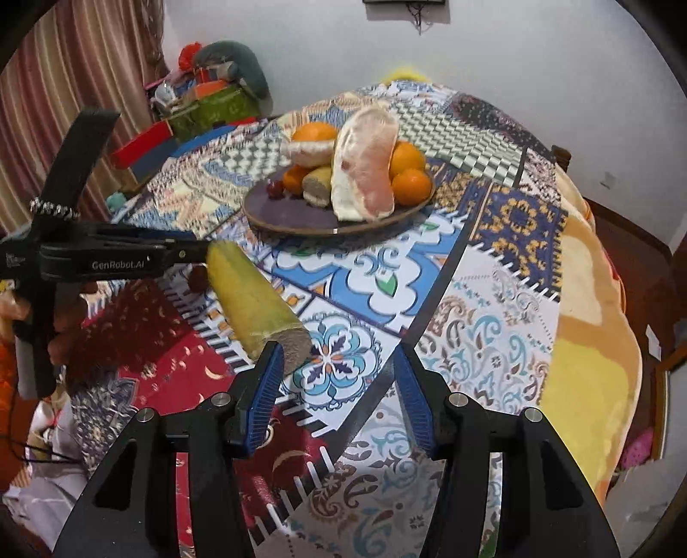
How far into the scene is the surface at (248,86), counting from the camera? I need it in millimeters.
1247 mm

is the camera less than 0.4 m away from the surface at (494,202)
yes

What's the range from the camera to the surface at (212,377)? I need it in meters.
0.142 m

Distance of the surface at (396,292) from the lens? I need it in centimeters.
16.9 cm

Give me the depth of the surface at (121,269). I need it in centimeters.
11.0 cm

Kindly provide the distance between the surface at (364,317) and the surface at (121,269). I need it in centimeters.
14.6 cm

